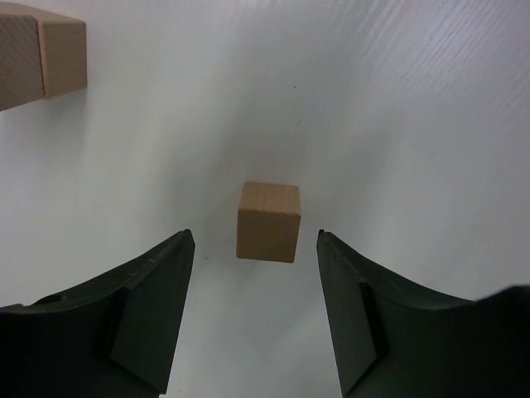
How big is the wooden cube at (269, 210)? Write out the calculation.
Real size ≈ 3.9 cm
Endpoints: (265, 259), (272, 184)
Apparent size = √((272 - 265)² + (259 - 184)²) = 75 px
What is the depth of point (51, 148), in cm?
17.2
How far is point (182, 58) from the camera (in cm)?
14.8
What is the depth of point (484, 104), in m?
0.151
